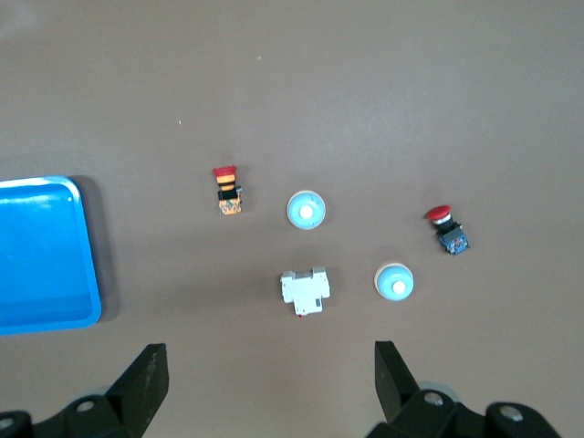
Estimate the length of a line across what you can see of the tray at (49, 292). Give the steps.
Physical size ≈ 26.4 cm
Opposite edges: (38, 177), (51, 330)
Size in the image = √((51 - 38)² + (330 - 177)²) = 154 px
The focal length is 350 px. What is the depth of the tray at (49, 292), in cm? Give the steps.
Depth = focal length · physical size / size in the image = 350 · 26.4 / 154 = 60.0 cm
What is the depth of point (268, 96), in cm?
57.3
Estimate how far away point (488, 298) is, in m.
0.608
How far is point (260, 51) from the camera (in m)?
0.563
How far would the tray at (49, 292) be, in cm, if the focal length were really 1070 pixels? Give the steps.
Depth = focal length · physical size / size in the image = 1070 · 26.4 / 154 = 183.4 cm
